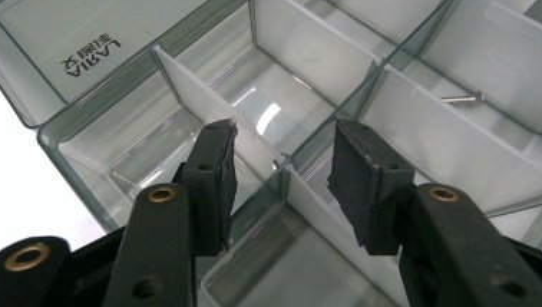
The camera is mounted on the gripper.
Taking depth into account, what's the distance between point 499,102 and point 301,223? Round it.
around 10 centimetres
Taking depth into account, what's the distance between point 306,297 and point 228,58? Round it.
around 11 centimetres
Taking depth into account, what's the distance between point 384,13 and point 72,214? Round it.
around 17 centimetres
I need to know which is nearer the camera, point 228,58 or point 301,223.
point 301,223
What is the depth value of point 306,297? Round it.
around 12 centimetres
